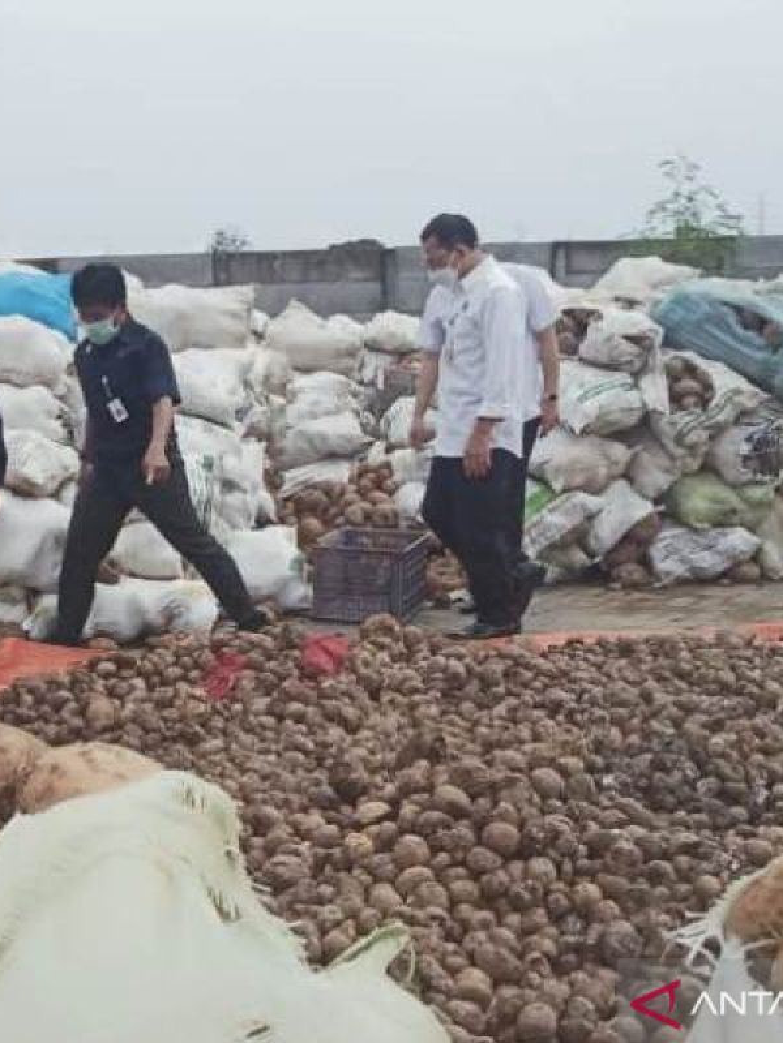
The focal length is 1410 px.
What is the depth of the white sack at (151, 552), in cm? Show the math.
Opposite edges: (106, 560), (183, 560)
Real span ≈ 35.4 cm
Apparent span = 183 - 106 = 77 px
Distance = focal length × real span / apparent span = 1410 × 35.4 / 77 = 648.2 cm
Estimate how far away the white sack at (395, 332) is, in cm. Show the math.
Opposite edges: (362, 332), (420, 332)
Real span ≈ 39.8 cm
Apparent span = 420 - 362 = 58 px
Distance = focal length × real span / apparent span = 1410 × 39.8 / 58 = 967.6 cm
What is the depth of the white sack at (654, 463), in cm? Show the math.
Opposite edges: (632, 449), (673, 485)
Real span ≈ 27.9 cm
Apparent span = √((673 - 632)² + (485 - 449)²) = 55 px
Distance = focal length × real span / apparent span = 1410 × 27.9 / 55 = 715.3 cm
